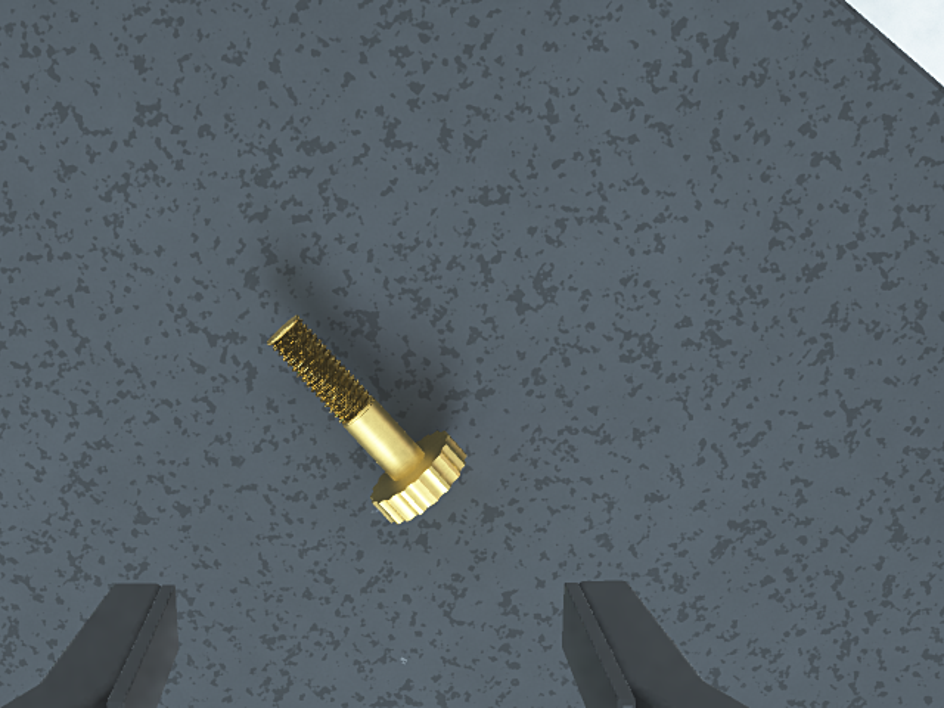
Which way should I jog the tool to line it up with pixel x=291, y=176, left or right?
Left
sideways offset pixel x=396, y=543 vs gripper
Right: 0.7 centimetres
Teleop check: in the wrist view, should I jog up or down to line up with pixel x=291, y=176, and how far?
Up: 5.6 centimetres
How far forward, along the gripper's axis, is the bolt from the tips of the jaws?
Approximately 8.5 centimetres
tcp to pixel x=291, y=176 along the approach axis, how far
Approximately 10.1 centimetres
